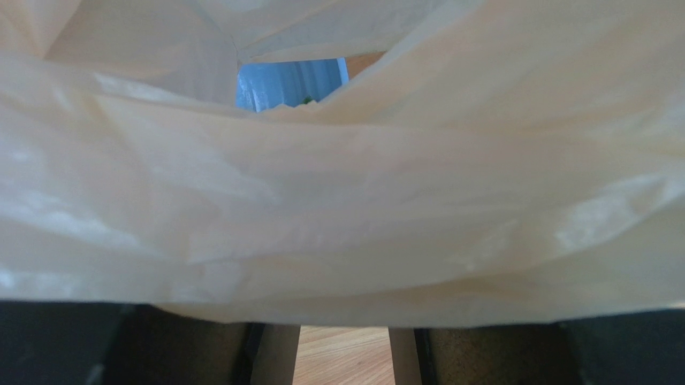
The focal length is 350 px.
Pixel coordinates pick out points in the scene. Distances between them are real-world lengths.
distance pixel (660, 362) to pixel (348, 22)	159 mm
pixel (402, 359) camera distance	90 mm
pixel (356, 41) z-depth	159 mm
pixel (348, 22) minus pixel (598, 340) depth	125 mm
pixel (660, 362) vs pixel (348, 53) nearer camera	pixel (660, 362)
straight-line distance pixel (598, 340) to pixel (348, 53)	153 mm
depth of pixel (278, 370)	79 mm
